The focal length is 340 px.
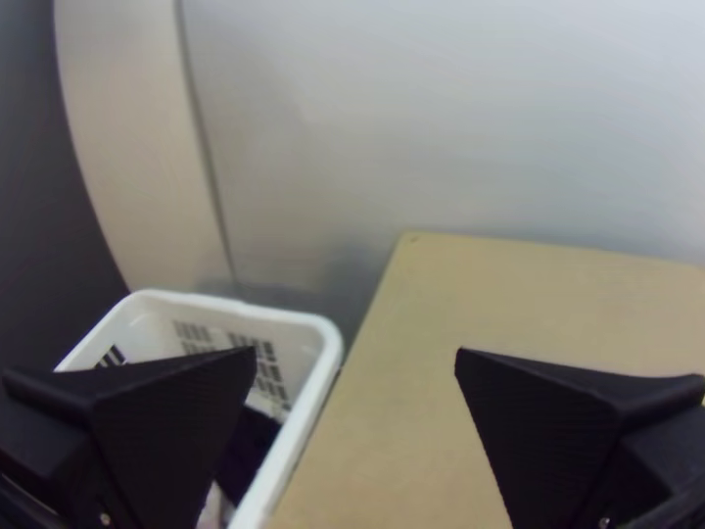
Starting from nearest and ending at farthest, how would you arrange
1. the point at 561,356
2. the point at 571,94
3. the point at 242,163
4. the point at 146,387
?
the point at 146,387, the point at 561,356, the point at 571,94, the point at 242,163

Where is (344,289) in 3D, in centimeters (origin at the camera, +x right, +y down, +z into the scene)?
(-1.7, 5.0, 68.2)

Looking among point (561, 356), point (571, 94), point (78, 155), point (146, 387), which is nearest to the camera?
point (146, 387)

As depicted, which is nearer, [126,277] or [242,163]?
[242,163]

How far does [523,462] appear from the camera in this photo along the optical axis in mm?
64

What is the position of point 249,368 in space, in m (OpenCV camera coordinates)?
(-0.033, 0.033, 0.100)

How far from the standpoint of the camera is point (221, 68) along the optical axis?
50.4 cm

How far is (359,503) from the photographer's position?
0.705 ft

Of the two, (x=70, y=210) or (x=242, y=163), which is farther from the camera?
(x=70, y=210)

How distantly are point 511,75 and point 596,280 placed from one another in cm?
31.8

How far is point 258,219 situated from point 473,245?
1.361 feet

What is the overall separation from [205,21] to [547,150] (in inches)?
24.69

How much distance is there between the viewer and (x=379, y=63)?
438 millimetres

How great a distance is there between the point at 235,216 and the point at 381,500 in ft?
1.976

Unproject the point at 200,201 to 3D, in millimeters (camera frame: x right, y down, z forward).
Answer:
(-335, -140, 684)

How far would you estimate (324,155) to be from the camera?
0.547 m

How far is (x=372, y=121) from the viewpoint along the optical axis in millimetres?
493

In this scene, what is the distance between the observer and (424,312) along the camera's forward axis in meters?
0.393

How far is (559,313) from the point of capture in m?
0.356

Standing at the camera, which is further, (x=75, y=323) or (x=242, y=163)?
(x=75, y=323)

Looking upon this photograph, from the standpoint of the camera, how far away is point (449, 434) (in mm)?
257

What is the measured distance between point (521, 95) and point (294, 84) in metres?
0.354

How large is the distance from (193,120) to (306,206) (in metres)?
0.299
